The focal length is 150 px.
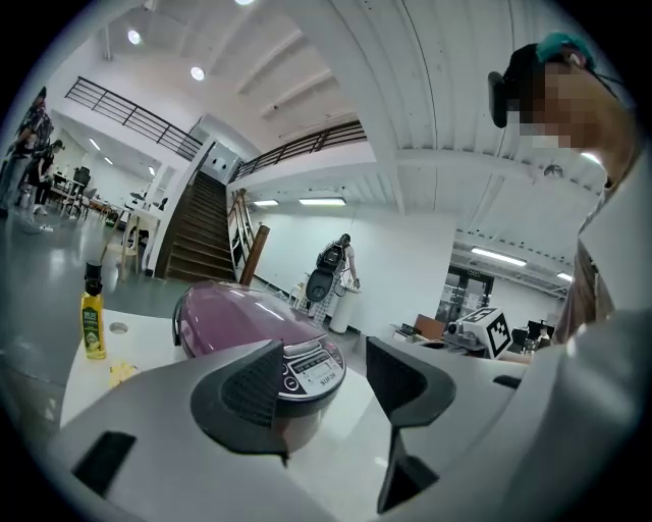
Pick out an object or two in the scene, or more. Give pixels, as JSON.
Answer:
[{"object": "cooker", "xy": [255, 320]}]

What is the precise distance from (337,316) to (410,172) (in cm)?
246.5

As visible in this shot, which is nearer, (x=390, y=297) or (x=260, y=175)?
(x=390, y=297)

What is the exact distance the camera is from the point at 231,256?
294.1 cm

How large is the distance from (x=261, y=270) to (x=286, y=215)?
71.21 inches

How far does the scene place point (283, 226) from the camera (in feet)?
14.268

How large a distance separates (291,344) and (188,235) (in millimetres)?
3383

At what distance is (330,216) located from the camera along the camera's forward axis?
140.00 inches

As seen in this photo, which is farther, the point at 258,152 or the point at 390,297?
the point at 258,152

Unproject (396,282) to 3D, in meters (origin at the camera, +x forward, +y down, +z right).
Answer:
(2.489, 0.328, 1.219)

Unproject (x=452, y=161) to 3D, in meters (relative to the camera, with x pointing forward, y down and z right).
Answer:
(1.237, -1.138, 1.416)

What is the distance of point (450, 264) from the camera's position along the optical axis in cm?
374.1

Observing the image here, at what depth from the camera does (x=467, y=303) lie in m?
3.560

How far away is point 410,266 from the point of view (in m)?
2.438

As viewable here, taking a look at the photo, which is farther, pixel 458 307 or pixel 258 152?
pixel 258 152

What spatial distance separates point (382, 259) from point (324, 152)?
2126 millimetres

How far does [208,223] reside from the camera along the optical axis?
9.832 feet

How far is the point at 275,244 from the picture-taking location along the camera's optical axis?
4340 mm
